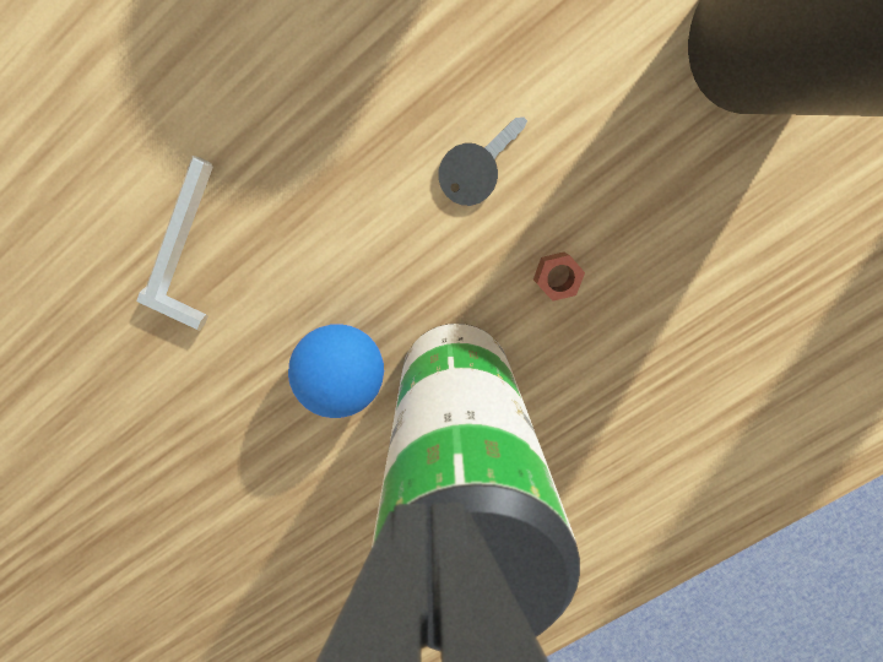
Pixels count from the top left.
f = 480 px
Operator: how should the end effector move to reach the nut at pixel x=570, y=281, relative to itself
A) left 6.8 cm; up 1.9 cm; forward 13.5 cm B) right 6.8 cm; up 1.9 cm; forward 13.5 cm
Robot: B
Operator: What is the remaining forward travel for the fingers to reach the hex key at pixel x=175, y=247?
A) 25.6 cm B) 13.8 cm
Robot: B
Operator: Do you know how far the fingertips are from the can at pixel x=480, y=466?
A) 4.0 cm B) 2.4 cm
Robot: B
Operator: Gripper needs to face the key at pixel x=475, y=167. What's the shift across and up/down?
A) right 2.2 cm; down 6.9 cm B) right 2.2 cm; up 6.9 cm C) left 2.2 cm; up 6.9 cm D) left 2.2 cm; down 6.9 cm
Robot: B
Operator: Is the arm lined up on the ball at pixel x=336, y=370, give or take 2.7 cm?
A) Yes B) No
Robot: B
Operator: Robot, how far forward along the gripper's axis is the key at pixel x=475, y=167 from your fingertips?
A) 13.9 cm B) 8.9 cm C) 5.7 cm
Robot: A
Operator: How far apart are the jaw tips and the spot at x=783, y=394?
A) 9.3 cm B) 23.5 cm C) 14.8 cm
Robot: B
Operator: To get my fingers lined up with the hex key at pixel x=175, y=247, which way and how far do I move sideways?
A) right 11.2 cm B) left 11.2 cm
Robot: B
